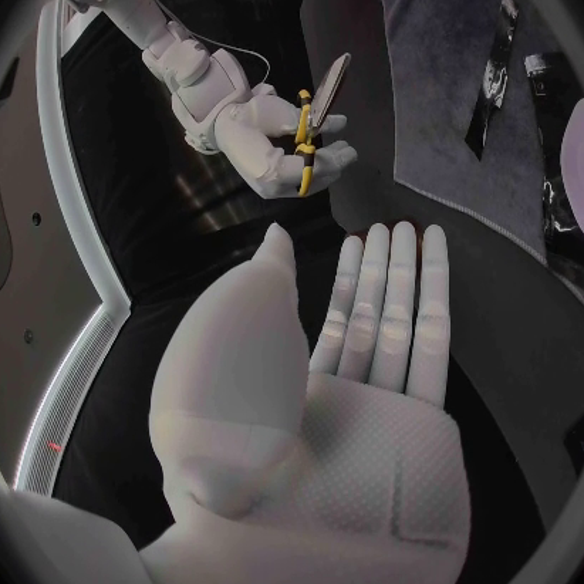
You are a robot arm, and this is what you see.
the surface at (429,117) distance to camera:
15.6 cm
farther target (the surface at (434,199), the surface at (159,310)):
the surface at (159,310)
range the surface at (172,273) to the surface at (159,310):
26.1 cm
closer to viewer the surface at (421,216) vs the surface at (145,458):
the surface at (421,216)
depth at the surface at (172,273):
139.6 cm
